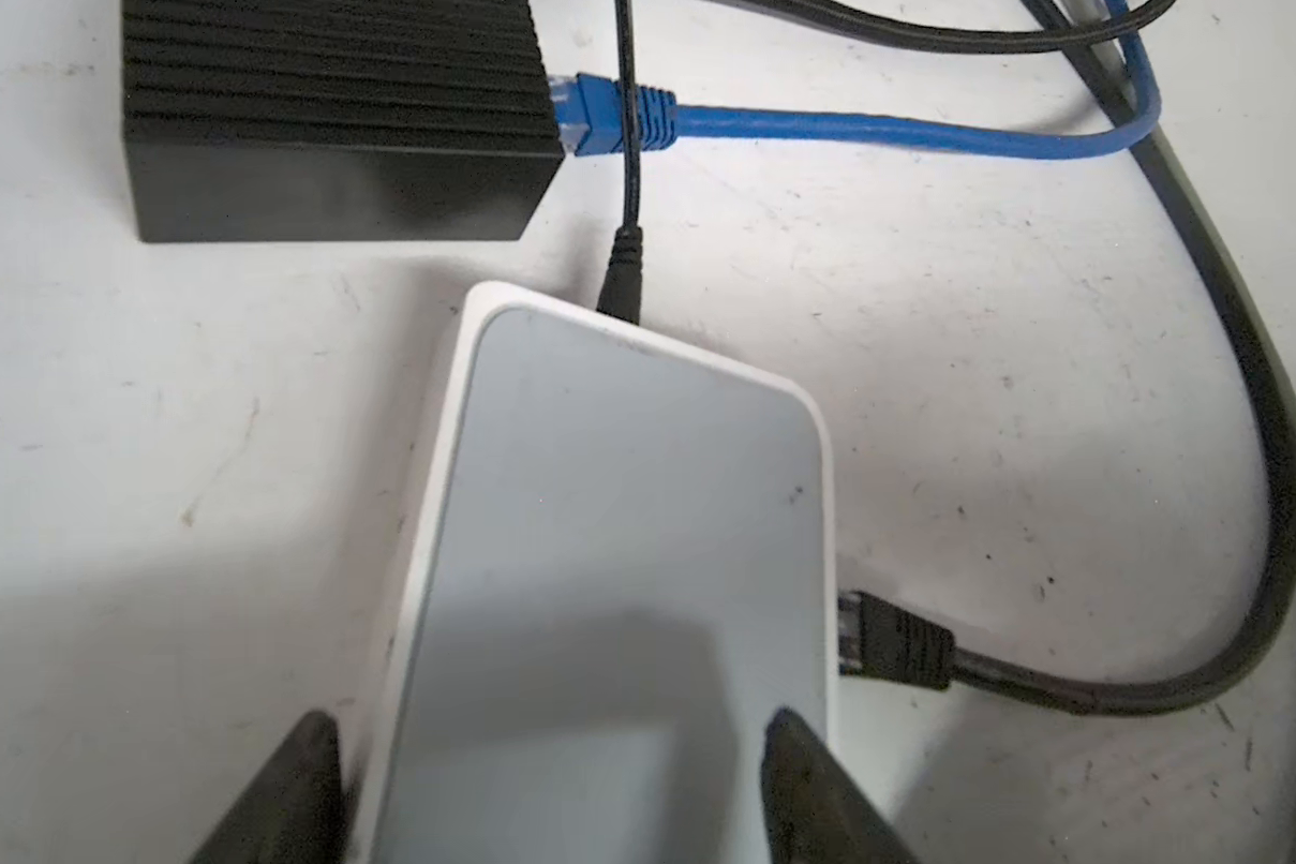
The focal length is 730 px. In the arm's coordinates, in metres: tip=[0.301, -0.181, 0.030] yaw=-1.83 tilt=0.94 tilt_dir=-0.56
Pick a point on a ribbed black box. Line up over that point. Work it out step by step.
Ribbed black box: pixel (304, 36)
Going straight down, the gripper lands at: (542, 749)
Gap right in the image ≈ -0.042 m
Gap up in the image ≈ 0.091 m
Image right, in the arm's axes = (cos(yaw), sin(yaw)) = (cos(-1.83), sin(-1.83)) = (-0.256, -0.967)
Image up, in the arm's axes = (-sin(yaw), cos(yaw)) = (0.967, -0.256)
Move = gap right × image right + gap up × image up = -0.042 × (-0.256, -0.967) + 0.091 × (0.967, -0.256) = (0.099, 0.017) m
New position = tip + move = (0.301, -0.181) + (0.099, 0.017) = (0.400, -0.164) m
Distance to move = √(0.099² + 0.017²) = 0.100 m
Lined up before moving (within 0.02 m)? 0.100 ≥ 0.02, so no
